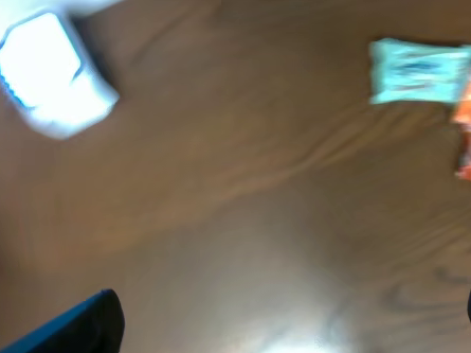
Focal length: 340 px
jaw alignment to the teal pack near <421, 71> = right 0.173 m, then up 0.021 m
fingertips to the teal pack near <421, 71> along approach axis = 0.392 m
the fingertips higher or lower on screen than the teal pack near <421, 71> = lower
